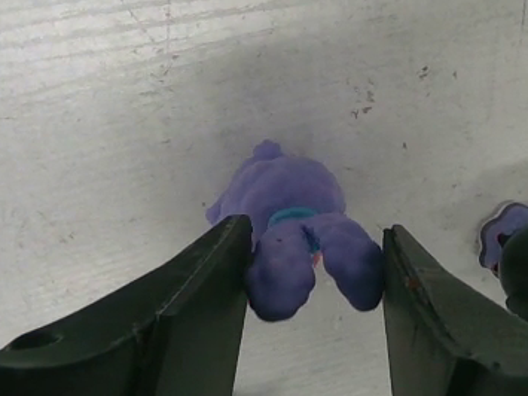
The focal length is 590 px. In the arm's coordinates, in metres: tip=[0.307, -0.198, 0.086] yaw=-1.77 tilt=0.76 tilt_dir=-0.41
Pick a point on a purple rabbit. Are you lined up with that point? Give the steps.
Purple rabbit: at (289, 197)
Spot straight below the gripper: (314, 234)
Error right in the picture ~ -0.004 m
Error up in the picture ~ 0.004 m
Picture right, in the arm's axes = (cos(yaw), sin(yaw)) = (cos(-1.77), sin(-1.77)) = (-0.198, -0.980)
Picture up, in the arm's axes = (-sin(yaw), cos(yaw)) = (0.980, -0.198)
Move = error right * picture right + error up * picture up = -0.004 * (-0.198, -0.980) + 0.004 * (0.980, -0.198) = (0.005, 0.003) m
Goal = tip + move = (0.307, -0.198) + (0.005, 0.003) = (0.312, -0.195) m
Length of the move = sqrt(0.005**2 + 0.003**2) = 0.006 m
Lined up (within 0.02 m)? 0.006 < 0.02, so yes
